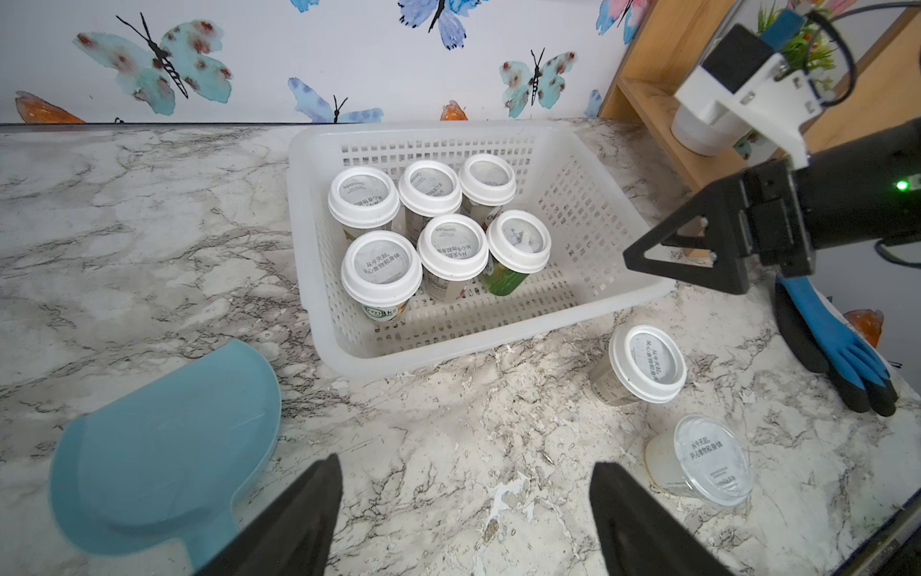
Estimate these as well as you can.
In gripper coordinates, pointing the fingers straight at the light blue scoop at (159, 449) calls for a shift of 24.5 cm to the left and 13.2 cm down.
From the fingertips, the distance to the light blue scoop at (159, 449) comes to 30.1 cm.
